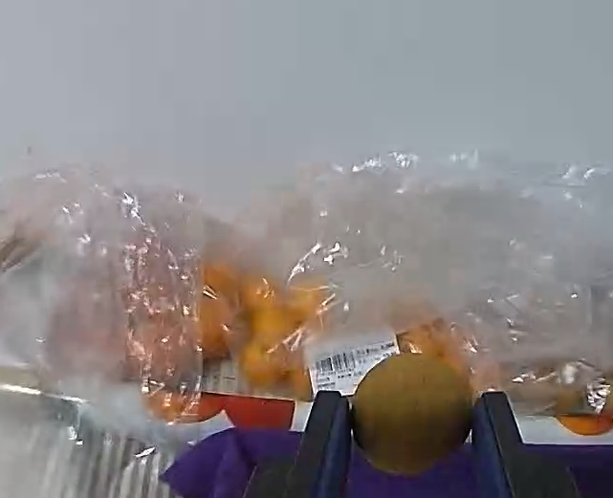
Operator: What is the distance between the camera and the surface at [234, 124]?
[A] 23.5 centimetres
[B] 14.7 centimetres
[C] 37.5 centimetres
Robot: [C] 37.5 centimetres
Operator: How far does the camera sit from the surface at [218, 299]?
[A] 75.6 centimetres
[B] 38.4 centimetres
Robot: [B] 38.4 centimetres
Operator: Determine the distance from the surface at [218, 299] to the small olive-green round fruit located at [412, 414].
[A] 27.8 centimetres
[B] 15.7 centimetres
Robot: [A] 27.8 centimetres
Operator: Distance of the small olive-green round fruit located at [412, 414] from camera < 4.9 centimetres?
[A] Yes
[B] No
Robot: [B] No
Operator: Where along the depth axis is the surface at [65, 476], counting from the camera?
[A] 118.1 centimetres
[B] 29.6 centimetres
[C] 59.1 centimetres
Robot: [B] 29.6 centimetres
